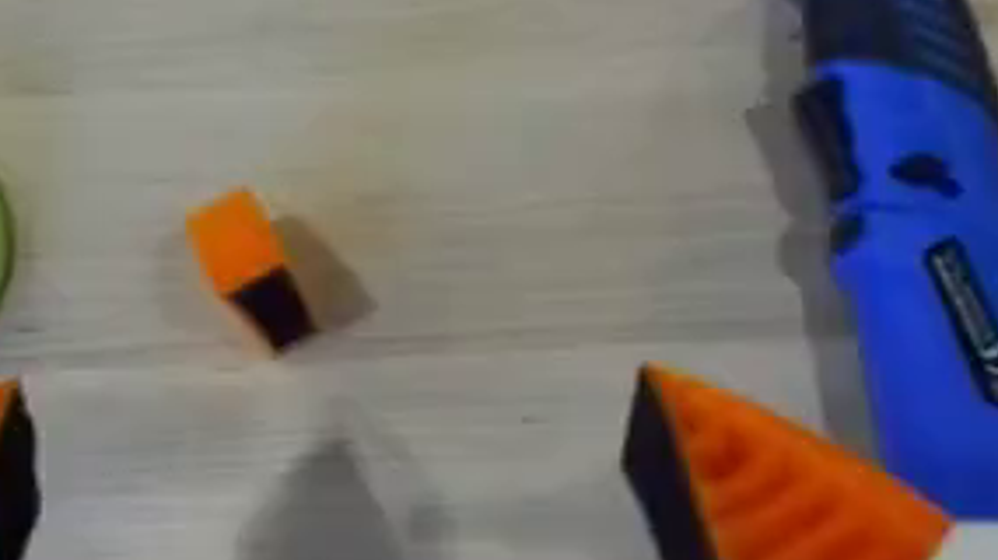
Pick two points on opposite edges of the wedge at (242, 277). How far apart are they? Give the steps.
True span ≈ 2.2 cm
Opposite edges: (210, 293), (289, 254)
Span in the image = √((289 - 210)² + (293 - 254)²) = 88 px
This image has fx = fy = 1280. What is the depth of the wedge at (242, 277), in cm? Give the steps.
Distance from the camera = focal length × true span / span in the image = 1280 × 2.2 / 88 = 32.0 cm
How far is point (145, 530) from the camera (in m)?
0.39
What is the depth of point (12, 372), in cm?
40.3
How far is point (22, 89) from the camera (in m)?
0.42
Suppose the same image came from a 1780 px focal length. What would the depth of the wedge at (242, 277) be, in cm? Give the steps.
Distance from the camera = focal length × true span / span in the image = 1780 × 2.2 / 88 = 44.5 cm
